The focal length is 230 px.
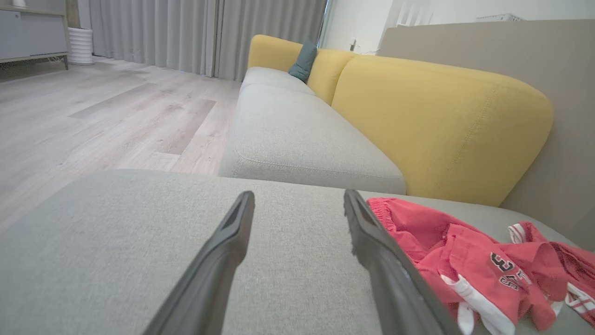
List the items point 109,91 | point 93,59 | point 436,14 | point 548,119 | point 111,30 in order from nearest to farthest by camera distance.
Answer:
point 548,119 < point 436,14 < point 109,91 < point 93,59 < point 111,30

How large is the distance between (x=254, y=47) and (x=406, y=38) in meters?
1.75

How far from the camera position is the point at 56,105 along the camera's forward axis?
1.37 metres

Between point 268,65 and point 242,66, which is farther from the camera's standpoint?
point 242,66

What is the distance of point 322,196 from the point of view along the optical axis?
0.43m

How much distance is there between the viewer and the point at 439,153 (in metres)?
0.66

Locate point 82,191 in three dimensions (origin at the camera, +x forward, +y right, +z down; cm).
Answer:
(32.2, -31.7, 2.1)

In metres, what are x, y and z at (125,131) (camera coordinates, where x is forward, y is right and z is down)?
(1.267, -0.980, -0.263)

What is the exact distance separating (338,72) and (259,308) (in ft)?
5.41

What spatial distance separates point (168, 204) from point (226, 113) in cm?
179.4

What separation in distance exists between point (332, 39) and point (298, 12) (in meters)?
0.86

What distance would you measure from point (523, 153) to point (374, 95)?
608mm

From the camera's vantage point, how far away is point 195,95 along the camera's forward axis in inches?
88.00

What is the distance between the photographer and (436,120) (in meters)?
0.68

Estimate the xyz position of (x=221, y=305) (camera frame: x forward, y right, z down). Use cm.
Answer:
(6.6, -2.3, 3.8)

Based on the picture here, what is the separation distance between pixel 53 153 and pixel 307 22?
10.973 ft

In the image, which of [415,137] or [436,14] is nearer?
[415,137]

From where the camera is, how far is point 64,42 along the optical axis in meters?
2.02

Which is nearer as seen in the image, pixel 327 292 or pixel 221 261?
pixel 221 261

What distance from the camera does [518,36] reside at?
757 millimetres

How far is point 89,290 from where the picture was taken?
0.652 ft

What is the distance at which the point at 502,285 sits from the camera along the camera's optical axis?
0.25 metres

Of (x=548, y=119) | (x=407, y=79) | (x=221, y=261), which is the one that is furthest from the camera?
(x=407, y=79)
